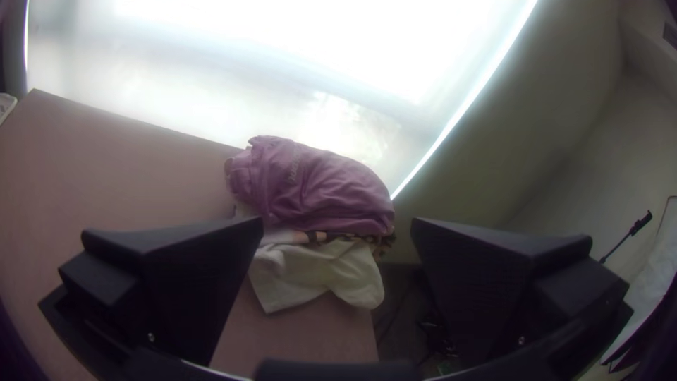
closer to camera: the point at [213, 129] or the point at [321, 296]? point at [321, 296]
From the camera's viewpoint, is the mauve garment seen at [320, 187] closer in than the point at [268, 80]? Answer yes or no. Yes.
how far away is the point at [319, 198] from the camera in this shot
Give it in m. Just the number. 0.404
I want to know how far the point at [199, 215] is from the camera. Give it in m. Just the number. 0.394
What depth does the camera see the point at [137, 141] at? Give it in m. Just the number. 0.421
Based on this photo, what's the distance between the mauve garment seen at [320, 187] and the point at [321, 296]? Give it in m. Just the number. 0.202
Please give distance of the point at [268, 80] from the point at [199, 215]. Give it in m. Just the number. 0.389
what is distance of the point at [184, 168] to the camera
Give it in m. Just the number. 0.447
